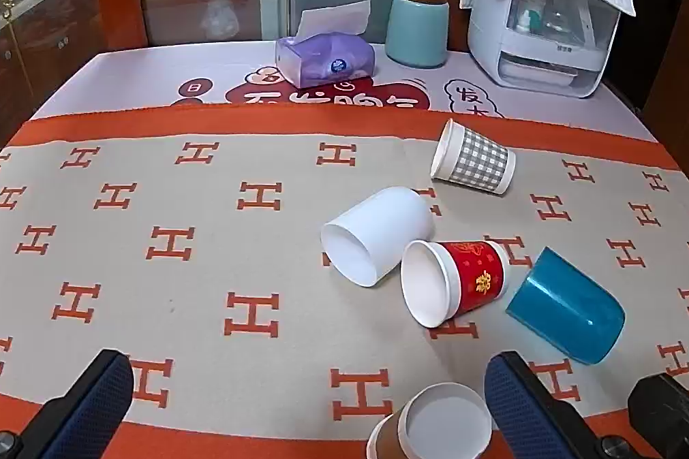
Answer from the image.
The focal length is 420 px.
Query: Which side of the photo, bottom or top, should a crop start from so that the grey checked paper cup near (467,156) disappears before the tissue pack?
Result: bottom
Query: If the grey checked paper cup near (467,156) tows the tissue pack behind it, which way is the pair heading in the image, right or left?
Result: right
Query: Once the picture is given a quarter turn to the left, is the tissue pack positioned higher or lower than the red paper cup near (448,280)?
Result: lower
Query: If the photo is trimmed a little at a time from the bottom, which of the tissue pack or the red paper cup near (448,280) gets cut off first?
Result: the red paper cup
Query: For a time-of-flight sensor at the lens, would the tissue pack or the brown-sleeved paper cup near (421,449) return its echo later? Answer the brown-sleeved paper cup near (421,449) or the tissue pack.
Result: the tissue pack
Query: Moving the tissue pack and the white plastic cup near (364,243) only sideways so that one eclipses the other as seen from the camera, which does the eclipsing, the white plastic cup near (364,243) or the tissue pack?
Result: the white plastic cup
